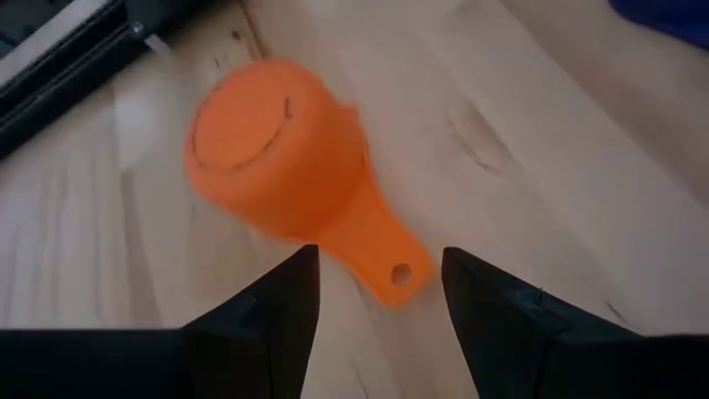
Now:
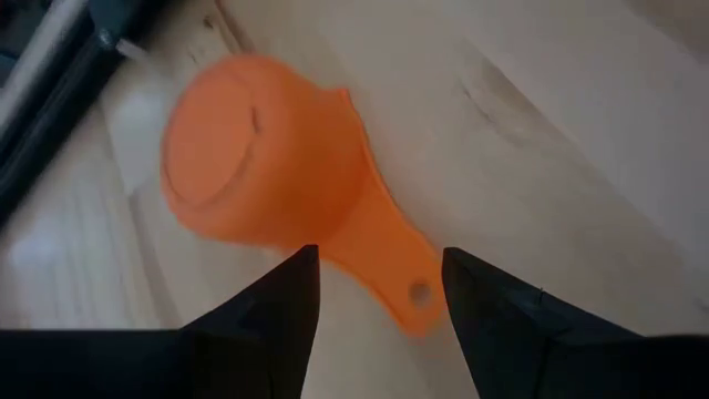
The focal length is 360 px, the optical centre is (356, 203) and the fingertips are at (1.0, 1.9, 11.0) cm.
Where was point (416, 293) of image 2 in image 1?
[398, 275]
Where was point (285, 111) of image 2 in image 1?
[313, 107]
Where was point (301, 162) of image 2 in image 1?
[319, 150]
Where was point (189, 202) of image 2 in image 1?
[210, 168]
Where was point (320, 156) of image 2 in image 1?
[333, 150]
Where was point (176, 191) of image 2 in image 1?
[199, 157]
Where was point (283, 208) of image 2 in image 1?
[294, 186]
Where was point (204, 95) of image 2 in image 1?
[243, 84]
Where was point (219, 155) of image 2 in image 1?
[250, 132]
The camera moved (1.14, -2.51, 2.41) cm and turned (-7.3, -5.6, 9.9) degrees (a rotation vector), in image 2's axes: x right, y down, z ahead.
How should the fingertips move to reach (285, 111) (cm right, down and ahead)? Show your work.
Match in image 1: (313, 107)
Lens distortion: small
Corrected for the turn = (313, 107) rotated by (7.3, 5.6, -9.9) degrees = (327, 63)
Disparity in y = 63 - 111 = -48 px
Pixels from centre = 63 - 203 = -140 px
Depth = (focal length · move down - pixels from centre · move ahead) / disparity = (360 · (-2.51) - (-140) · 2.41) / (-48) = (-903.6 - (-337.4)) / (-48) = -566.2 / (-48) = 11.8 cm
Right of the camera = (x - centre x) · depth / focal length = (285 - 356) · 11.8 / 360 = -2.3 cm
Down from the camera = (y - centre y) · depth / focal length = (111 - 203) · 11.8 / 360 = -3.0 cm
Offset = (right, down, depth) - fingertips = (-2.3, -3.0, 11.8) - (1.0, 1.9, 11.0) = (-3.3, -4.9, 0.8) cm
Would the fingertips close on that exact spot? no
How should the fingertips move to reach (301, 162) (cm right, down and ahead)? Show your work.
Match in image 1: (319, 150)
Lens distortion: small
Corrected for the turn = (319, 150) rotated by (7.3, 5.6, -9.9) degrees = (341, 107)
Disparity in y = 107 - 162 = -55 px
Pixels from centre = 107 - 203 = -96 px
Depth = (focal length · move down - pixels from centre · move ahead) / disparity = (360 · (-2.51) - (-96) · 2.41) / (-55) = (-903.6 - (-231.36)) / (-55) = -672.24 / (-55) = 12.2 cm
Right of the camera = (x - centre x) · depth / focal length = (301 - 356) · 12.2 / 360 = -1.9 cm
Down from the camera = (y - centre y) · depth / focal length = (162 - 203) · 12.2 / 360 = -1.4 cm
Offset = (right, down, depth) - fingertips = (-1.9, -1.4, 12.2) - (1.0, 1.9, 11.0) = (-2.9, -3.3, 1.2) cm
Would the fingertips close on that exact spot? no
